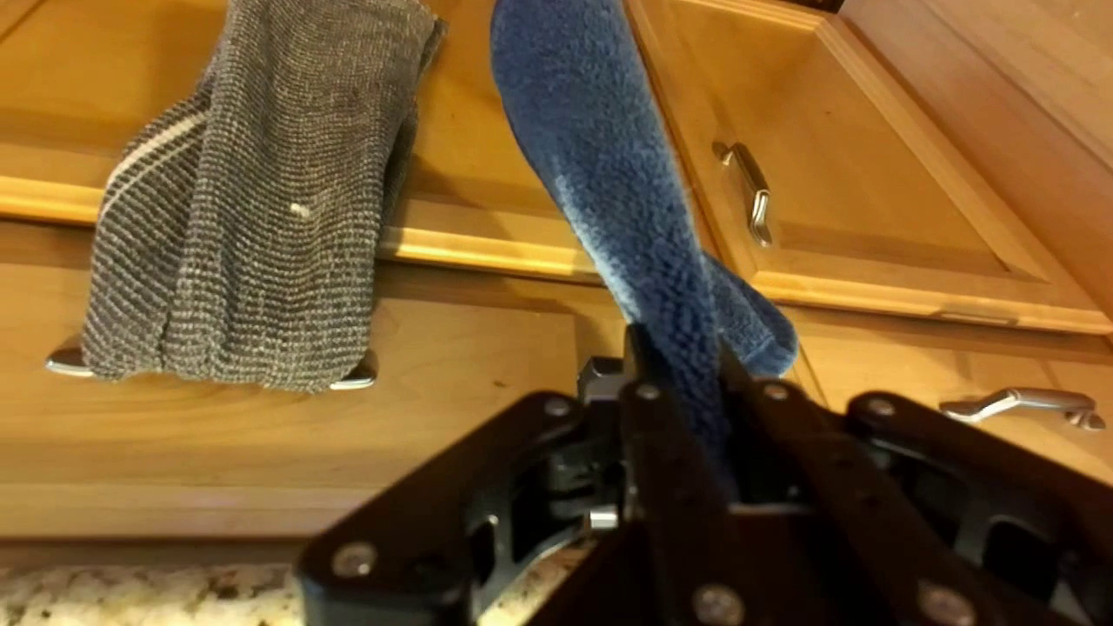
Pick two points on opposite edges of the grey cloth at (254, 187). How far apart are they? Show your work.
True size: about 12.0 cm
Edge pixels: (125, 156), (386, 219)
Apparent size = sqrt((386 - 125)^2 + (219 - 156)^2) = 268 px
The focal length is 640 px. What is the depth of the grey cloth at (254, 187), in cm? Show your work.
Distance = focal length * true size / apparent size = 640 * 12.0 / 268 = 28.7 cm
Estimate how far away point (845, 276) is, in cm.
45.0
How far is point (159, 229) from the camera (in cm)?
26.6
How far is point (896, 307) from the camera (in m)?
0.459
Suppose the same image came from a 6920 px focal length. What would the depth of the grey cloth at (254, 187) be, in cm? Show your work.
Distance = focal length * true size / apparent size = 6920 * 12.0 / 268 = 309.9 cm
